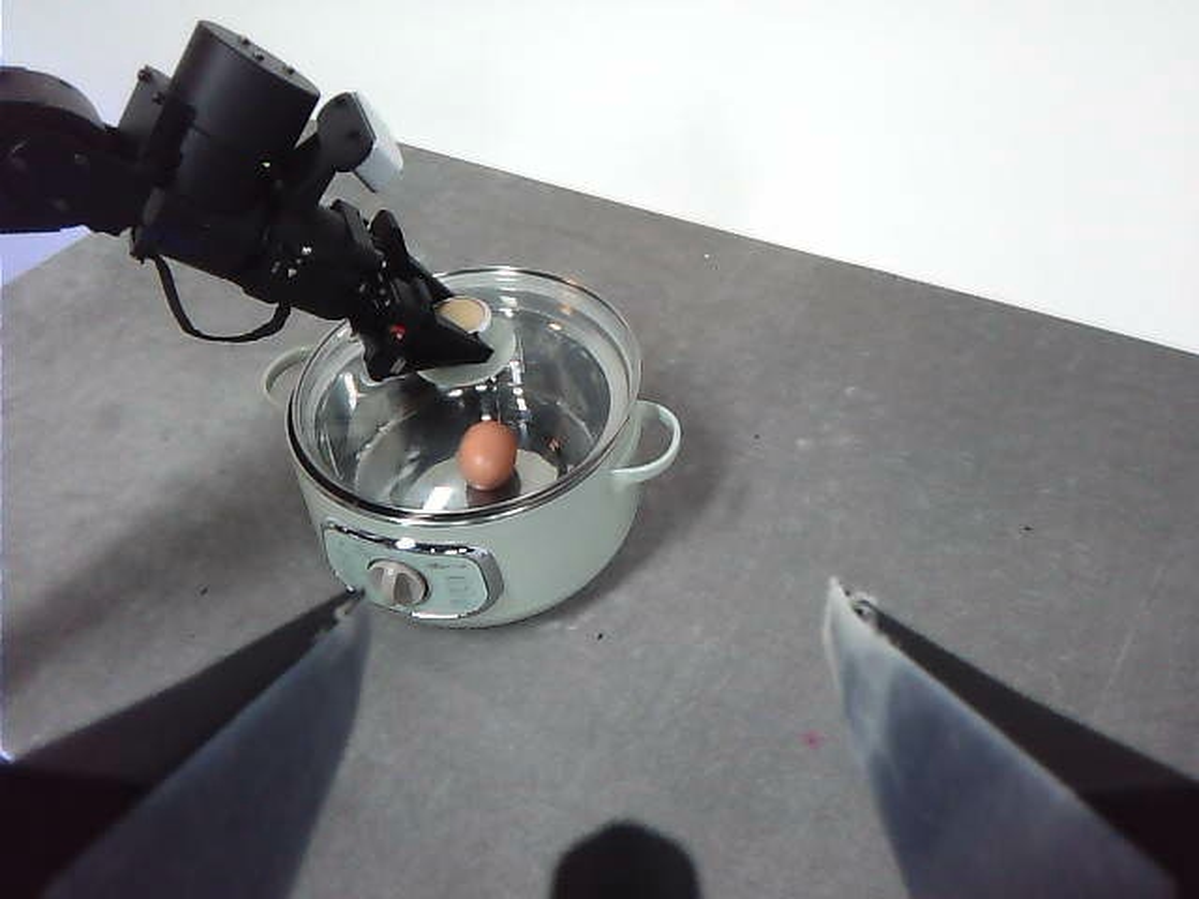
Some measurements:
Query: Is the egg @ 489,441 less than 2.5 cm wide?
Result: no
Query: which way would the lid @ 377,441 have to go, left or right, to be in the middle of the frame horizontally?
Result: right
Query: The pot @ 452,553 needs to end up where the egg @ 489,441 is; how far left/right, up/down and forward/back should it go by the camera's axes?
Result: 0.9 cm to the right, then 6.9 cm up, then 9.3 cm forward
